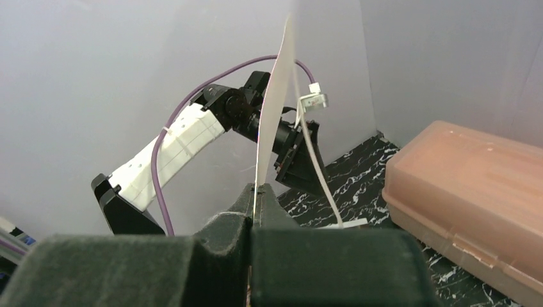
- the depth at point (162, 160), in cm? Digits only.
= 42.3
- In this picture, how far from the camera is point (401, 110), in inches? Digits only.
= 33.0
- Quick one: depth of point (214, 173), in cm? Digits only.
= 78.9
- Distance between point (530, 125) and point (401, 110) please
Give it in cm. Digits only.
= 32.8
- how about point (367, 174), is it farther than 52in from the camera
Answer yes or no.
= No
